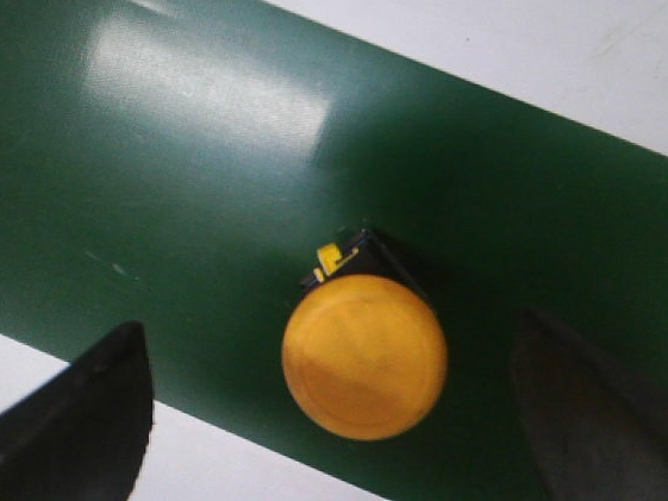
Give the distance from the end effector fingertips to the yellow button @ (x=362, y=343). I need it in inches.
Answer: 0.7 inches
